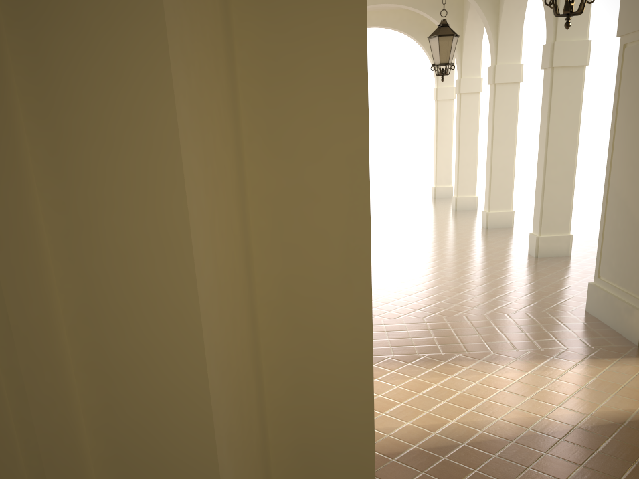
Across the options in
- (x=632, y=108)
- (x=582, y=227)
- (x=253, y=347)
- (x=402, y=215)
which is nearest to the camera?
(x=253, y=347)

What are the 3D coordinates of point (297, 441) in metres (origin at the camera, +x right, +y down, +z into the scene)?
(-0.09, 0.85, 2.40)

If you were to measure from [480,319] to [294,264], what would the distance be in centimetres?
655

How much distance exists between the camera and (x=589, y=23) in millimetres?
11453

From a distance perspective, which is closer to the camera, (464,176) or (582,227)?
(582,227)

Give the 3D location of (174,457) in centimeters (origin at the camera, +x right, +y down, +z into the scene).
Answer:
(-34, 52, 133)

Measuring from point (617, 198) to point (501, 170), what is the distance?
808cm

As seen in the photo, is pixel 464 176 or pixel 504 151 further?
pixel 464 176

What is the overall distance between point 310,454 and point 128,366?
1.34m

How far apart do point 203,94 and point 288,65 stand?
72 cm

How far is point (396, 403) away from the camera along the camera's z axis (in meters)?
5.74

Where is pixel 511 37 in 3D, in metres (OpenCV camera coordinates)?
(4.63, -4.78, 15.10)

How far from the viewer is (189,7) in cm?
141

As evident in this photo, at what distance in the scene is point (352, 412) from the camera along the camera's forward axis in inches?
93.5

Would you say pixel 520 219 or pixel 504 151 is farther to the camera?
pixel 520 219

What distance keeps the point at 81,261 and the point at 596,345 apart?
7099mm

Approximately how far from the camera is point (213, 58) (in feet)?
5.48

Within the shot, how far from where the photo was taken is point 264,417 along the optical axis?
2286 millimetres

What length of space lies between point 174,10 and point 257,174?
984mm

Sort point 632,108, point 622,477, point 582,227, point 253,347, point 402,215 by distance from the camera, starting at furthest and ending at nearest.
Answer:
1. point 402,215
2. point 582,227
3. point 632,108
4. point 622,477
5. point 253,347

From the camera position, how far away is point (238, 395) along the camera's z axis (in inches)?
66.6

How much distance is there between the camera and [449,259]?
12.3 metres

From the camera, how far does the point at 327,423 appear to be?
7.82 ft
